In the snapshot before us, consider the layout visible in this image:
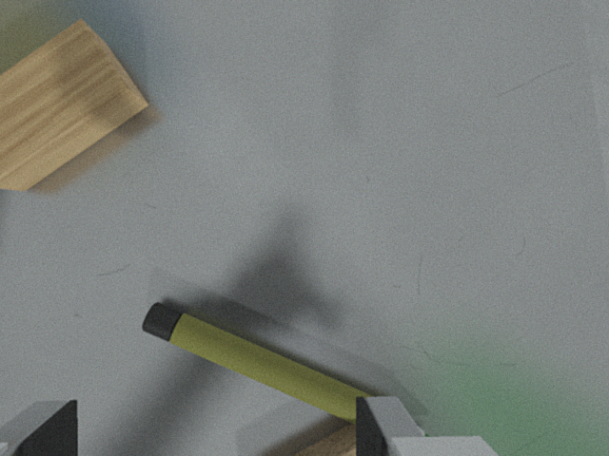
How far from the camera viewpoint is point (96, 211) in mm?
201

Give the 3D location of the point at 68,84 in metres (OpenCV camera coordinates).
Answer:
(-0.095, -0.058, 0.174)

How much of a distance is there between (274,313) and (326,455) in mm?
64

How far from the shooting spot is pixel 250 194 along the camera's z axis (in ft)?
0.67

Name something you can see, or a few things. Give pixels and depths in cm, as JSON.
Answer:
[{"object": "marker", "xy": [253, 361], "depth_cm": 19.0}, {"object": "block", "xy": [45, 109], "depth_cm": 17.4}]

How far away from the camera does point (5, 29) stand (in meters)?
0.20

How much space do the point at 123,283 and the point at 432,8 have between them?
191 mm

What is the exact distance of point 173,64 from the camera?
0.659ft

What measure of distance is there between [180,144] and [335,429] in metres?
0.15

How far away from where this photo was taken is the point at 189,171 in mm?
202

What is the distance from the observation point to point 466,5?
0.20 meters

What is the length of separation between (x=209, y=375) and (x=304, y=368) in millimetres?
45

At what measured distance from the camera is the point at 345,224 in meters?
0.20

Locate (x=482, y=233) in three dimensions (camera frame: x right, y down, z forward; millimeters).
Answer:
(82, 2, 207)

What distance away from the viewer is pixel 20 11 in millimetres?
198
